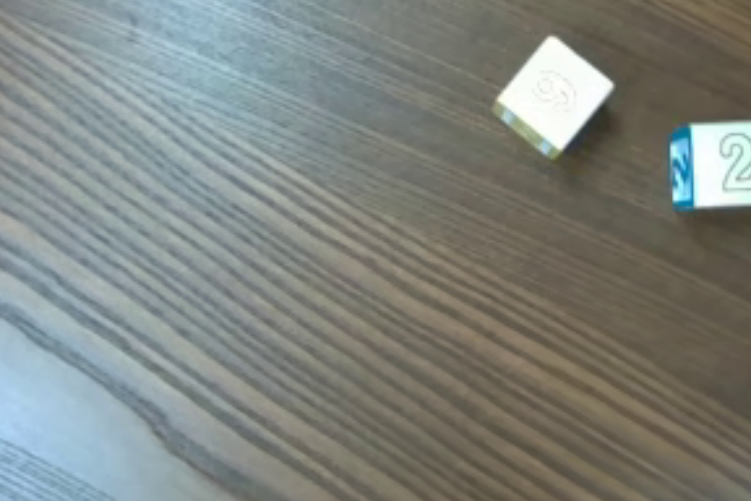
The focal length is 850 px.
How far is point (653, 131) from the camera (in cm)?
32.3
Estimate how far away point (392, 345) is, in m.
0.328
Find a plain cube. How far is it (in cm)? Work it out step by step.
Position in the image: (556, 92)
Edges: (522, 133), (582, 61)
Size in the image = sqrt((582 - 522)^2 + (133 - 61)^2) = 94 px
Physical size: about 3.3 cm
Depth = focal length * physical size / size in the image = 850 * 3.3 / 94 = 29.8 cm
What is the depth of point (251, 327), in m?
0.333
